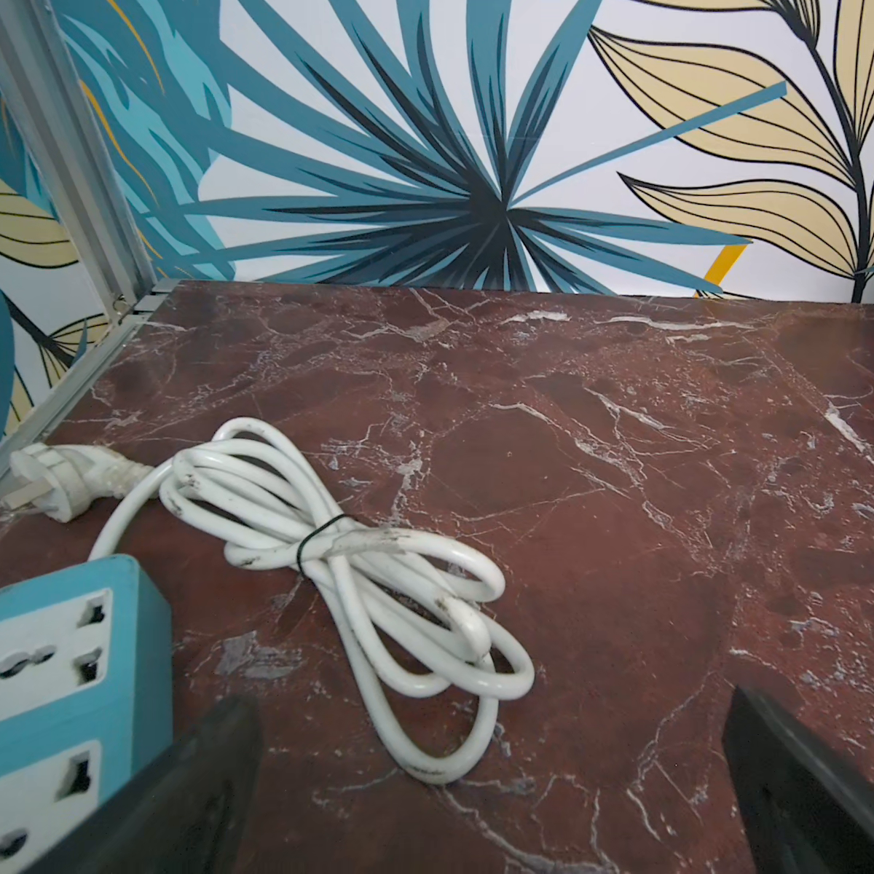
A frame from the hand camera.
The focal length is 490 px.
1. I'd like the distance from the camera to the blue power strip at (59, 696).
About 14.6 centimeters
2. How should I move, left or right, to get my gripper in line with the blue power strip at (59, 696)?
Left
